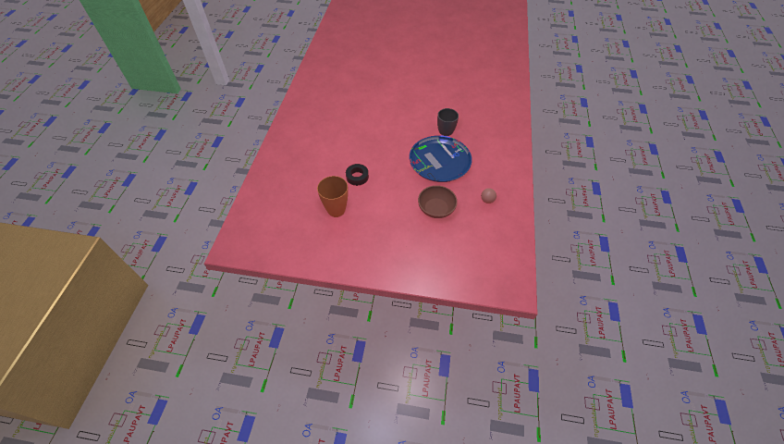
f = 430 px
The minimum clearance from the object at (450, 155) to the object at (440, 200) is 1.3 in.
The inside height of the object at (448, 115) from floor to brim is 1.9 in.
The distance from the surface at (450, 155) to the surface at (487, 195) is 7.0 in.
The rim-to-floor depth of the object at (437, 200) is 1.1 in.
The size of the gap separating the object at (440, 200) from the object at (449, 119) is 8.1 in.
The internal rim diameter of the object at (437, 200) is 3.5 in.
